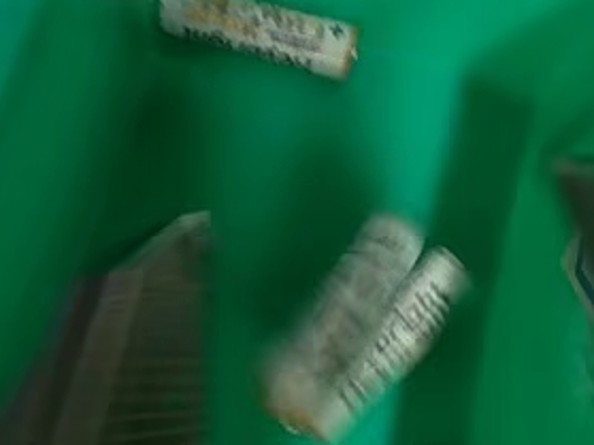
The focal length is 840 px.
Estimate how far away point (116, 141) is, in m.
0.200
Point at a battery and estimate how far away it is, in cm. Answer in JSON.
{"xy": [201, 13], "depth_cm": 20.5}
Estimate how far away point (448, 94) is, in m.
0.218
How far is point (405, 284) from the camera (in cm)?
19.5
